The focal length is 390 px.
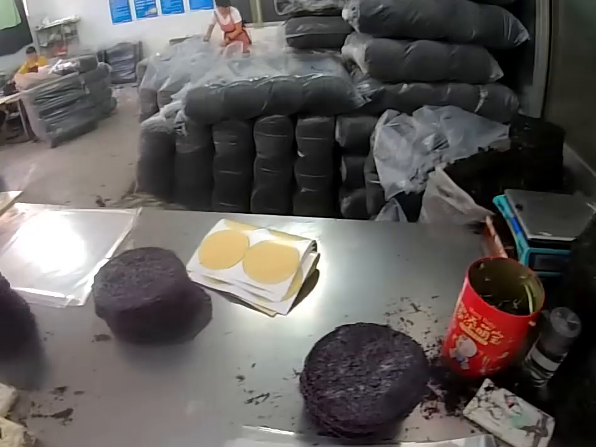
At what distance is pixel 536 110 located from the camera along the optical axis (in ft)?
4.36

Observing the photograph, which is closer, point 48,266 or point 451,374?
point 451,374

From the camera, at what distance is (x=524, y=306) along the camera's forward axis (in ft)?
2.24

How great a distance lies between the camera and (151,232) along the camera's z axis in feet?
3.66

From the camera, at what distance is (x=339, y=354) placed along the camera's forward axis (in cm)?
63.8

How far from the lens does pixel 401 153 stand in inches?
57.79

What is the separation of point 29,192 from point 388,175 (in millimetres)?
1526

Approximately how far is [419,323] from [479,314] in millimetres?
202

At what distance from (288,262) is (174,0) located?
670.3 cm

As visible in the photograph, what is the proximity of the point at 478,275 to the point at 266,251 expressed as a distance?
1.655 ft

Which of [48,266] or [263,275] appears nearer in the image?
[263,275]

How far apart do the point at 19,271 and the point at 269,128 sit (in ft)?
4.13

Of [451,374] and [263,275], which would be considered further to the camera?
[263,275]

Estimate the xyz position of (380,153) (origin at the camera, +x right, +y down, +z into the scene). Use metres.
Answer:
(0.339, -0.274, 1.514)

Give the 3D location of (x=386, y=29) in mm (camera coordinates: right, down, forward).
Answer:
(411, -799, 1459)

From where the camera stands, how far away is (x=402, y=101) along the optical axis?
1.69 m

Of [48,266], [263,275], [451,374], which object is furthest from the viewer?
[48,266]

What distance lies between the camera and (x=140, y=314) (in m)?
0.70

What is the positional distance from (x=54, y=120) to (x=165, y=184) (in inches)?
105.64

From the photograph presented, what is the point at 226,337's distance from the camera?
2.547 ft

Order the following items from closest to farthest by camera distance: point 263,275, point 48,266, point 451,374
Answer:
point 451,374 → point 263,275 → point 48,266

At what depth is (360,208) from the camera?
188.5 centimetres

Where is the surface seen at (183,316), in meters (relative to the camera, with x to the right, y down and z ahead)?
(-0.228, 0.190, 0.745)
